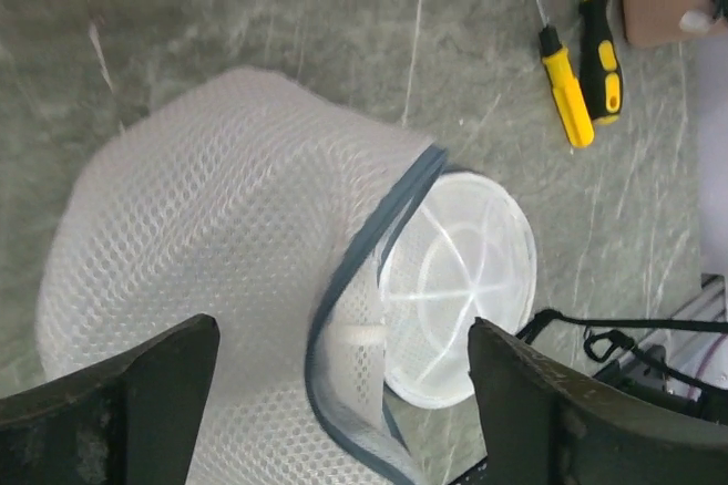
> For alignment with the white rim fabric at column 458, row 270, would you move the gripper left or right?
right
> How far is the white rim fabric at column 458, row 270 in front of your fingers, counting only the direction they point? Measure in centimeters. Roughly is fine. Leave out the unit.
11
